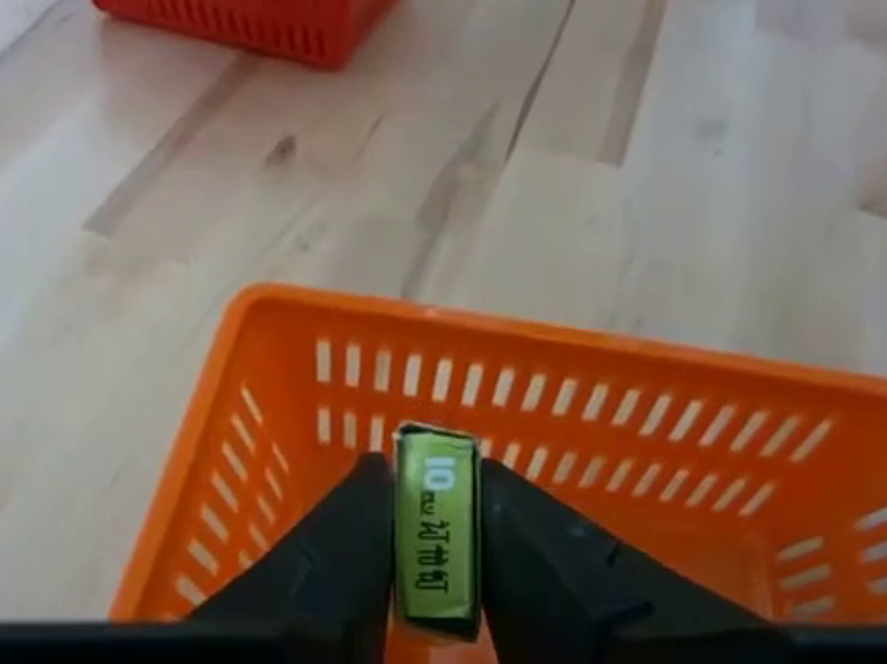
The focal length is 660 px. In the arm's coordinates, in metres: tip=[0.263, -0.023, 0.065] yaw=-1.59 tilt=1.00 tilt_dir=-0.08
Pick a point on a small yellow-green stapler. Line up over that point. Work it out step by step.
Small yellow-green stapler: pixel (433, 526)
Going straight down, the gripper lands at: (433, 486)
Error right in the picture: about -0.004 m
Error up in the picture: about -0.014 m
Picture right, in the arm's axes = (cos(yaw), sin(yaw)) = (cos(-1.59), sin(-1.59)) = (-0.019, -1.000)
Picture up, in the arm's axes = (-sin(yaw), cos(yaw)) = (1.000, -0.019)
Move = error right * picture right + error up * picture up = -0.004 * (-0.019, -1.000) + (-0.014) * (1.000, -0.019) = (-0.014, 0.004) m
New position = tip + move = (0.263, -0.023) + (-0.014, 0.004) = (0.249, -0.019) m
Length of the move = sqrt((-0.014)^2 + 0.004^2) = 0.015 m
Lined up before moving (within 0.02 m)? 0.015 < 0.02, so yes
